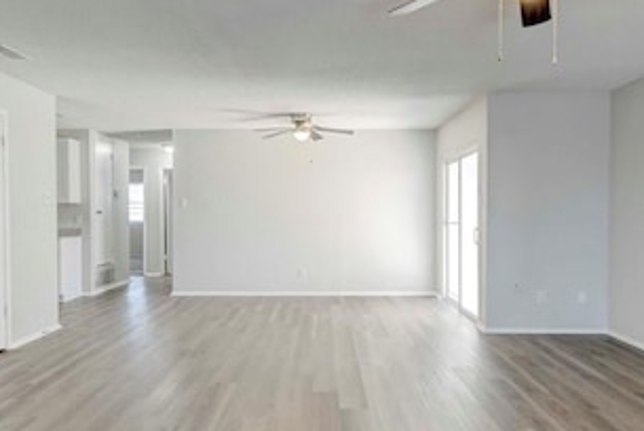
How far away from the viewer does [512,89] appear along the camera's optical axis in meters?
5.24

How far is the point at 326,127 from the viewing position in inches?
286

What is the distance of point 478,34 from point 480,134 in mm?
2229

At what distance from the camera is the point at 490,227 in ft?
17.6

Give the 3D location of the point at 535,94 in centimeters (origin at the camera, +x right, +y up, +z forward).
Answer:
(216, 123, 535)

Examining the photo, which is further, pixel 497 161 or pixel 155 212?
pixel 155 212

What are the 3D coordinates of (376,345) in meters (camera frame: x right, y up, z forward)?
(0.51, -1.23, 4.85)

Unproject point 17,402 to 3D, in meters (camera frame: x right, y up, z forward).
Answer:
(-1.99, -1.22, 3.32)

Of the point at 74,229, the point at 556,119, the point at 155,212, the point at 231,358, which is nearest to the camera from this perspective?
the point at 231,358

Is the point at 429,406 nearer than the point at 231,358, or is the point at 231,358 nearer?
the point at 429,406

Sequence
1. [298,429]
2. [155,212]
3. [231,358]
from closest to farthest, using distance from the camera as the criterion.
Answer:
[298,429], [231,358], [155,212]

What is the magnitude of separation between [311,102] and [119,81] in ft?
6.48

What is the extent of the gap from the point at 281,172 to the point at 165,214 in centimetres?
372

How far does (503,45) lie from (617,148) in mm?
2193

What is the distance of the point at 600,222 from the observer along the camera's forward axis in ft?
17.5

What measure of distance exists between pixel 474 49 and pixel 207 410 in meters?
3.15

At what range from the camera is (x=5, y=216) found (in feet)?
14.9

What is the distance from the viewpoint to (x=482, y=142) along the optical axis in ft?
18.3

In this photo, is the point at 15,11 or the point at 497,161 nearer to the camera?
the point at 15,11

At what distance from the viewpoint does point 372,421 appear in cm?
305

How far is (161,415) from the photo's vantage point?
10.3ft

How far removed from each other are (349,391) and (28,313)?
3.32m

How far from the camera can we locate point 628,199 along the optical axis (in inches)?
197
